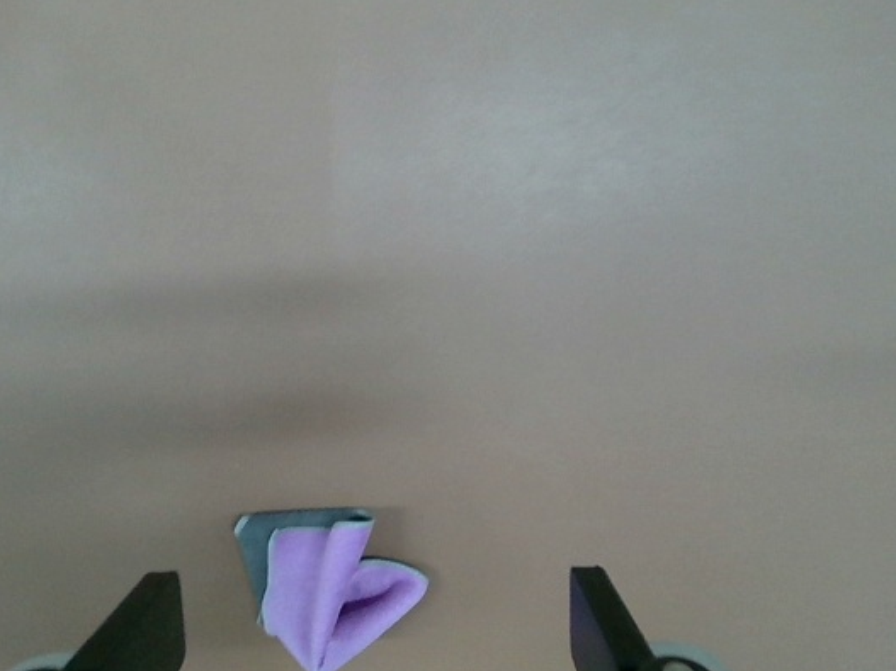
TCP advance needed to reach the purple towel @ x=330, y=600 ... 346 mm
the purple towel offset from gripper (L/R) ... 61 mm to the left
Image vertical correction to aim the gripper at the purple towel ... Down
